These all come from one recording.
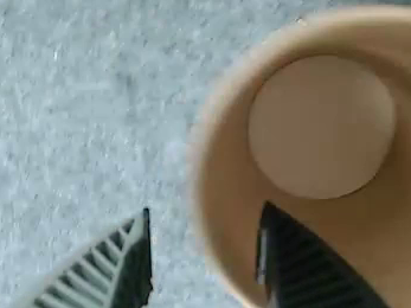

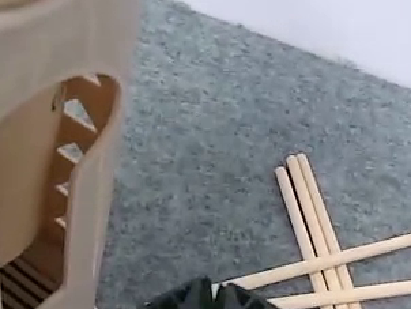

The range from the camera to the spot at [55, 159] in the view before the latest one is 8.5 in.
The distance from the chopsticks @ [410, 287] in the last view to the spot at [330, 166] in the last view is 3.3 in.
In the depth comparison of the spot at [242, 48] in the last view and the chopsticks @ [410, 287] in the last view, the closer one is the chopsticks @ [410, 287] in the last view.
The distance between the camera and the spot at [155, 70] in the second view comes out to 14.7 in.
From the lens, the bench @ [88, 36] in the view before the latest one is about 8.2 in away.
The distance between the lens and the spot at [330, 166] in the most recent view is 13.4 in.
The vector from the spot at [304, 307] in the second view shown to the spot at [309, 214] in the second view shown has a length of 2.2 in.
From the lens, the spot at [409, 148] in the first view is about 6.3 in away.
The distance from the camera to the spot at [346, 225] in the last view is 12.3 in.
